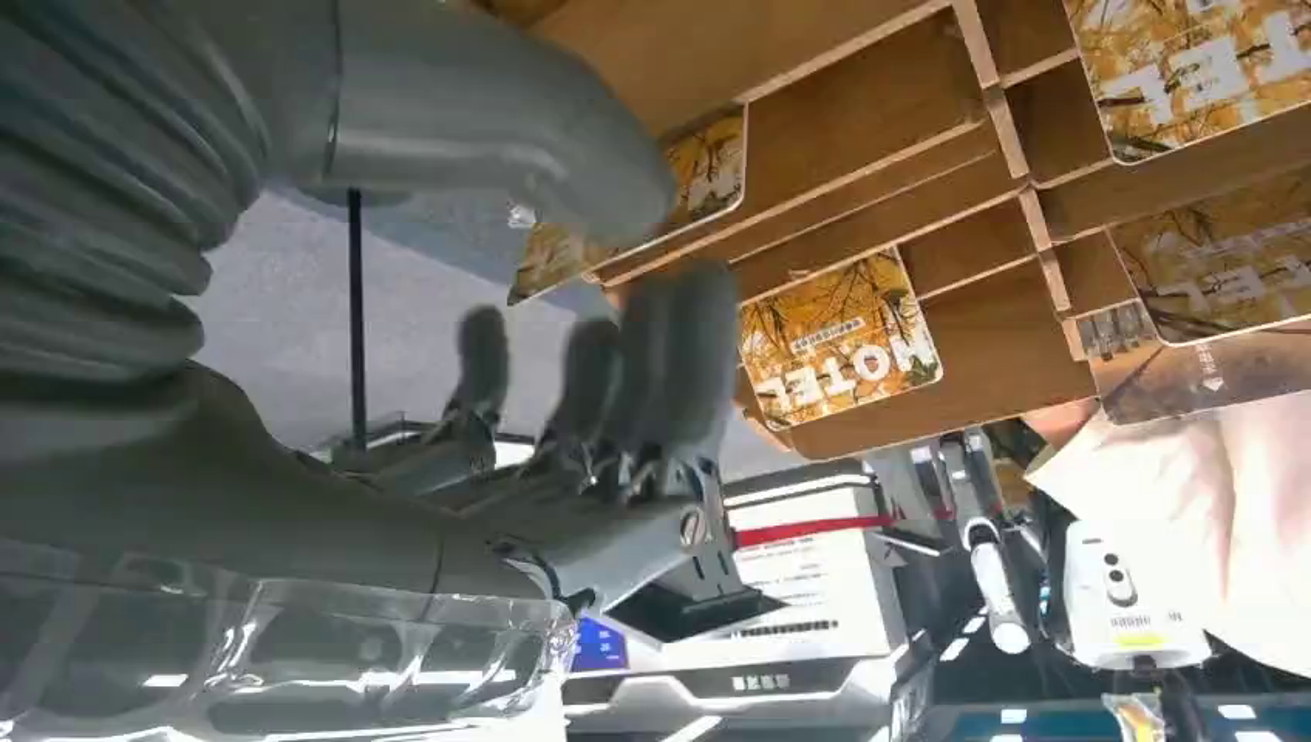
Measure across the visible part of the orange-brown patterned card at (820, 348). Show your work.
True span: about 5.3 cm
Edges: (748, 376), (920, 311)
Span in the image = sqrt((920 - 748)^2 + (376 - 311)^2) = 184 px
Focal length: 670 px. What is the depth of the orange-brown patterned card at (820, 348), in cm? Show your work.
Distance = focal length * true span / span in the image = 670 * 5.3 / 184 = 19.3 cm
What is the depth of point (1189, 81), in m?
0.118
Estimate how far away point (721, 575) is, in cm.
131.9
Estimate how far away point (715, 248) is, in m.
0.179
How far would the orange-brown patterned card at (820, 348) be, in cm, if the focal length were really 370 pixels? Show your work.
Distance = focal length * true span / span in the image = 370 * 5.3 / 184 = 10.7 cm
